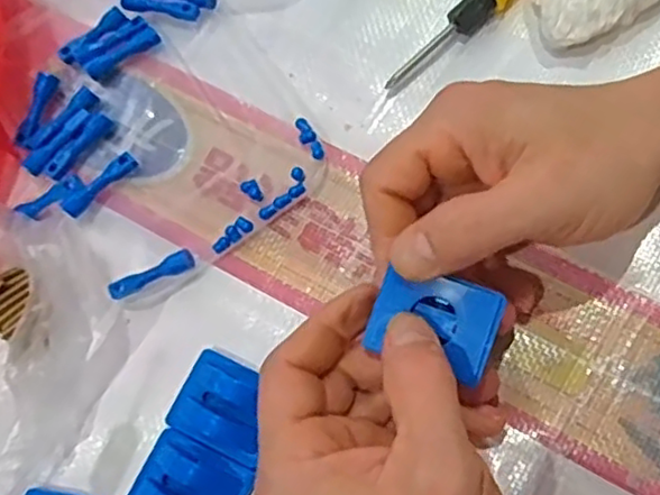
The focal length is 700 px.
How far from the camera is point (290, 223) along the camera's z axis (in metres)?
0.322

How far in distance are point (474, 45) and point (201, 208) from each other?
0.150 m

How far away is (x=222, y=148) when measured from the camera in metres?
0.340

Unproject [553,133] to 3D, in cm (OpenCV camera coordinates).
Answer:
(7.6, -3.9, 22.6)

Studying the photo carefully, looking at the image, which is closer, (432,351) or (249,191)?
(432,351)

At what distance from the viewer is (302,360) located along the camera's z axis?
0.246 metres

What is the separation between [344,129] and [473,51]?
0.241 ft

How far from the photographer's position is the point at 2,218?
1.086 ft

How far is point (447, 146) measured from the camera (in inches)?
9.49

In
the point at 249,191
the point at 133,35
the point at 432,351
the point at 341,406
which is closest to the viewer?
the point at 432,351

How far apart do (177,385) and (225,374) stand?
25mm

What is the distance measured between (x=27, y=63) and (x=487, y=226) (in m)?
0.262

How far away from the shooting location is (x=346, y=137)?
329 millimetres

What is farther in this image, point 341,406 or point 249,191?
point 249,191

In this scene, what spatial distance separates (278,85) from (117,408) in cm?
16.1

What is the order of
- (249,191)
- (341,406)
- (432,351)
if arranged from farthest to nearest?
(249,191) > (341,406) > (432,351)

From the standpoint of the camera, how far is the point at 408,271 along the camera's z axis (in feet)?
0.785

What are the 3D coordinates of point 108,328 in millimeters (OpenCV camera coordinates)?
(-94, 35, 330)

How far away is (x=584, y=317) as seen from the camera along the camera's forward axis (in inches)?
11.07

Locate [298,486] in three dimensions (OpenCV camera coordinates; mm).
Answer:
(-8, 72, 219)

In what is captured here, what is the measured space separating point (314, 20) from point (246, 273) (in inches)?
5.18

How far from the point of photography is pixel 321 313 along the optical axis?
0.252m

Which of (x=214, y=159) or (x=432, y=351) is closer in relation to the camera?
(x=432, y=351)
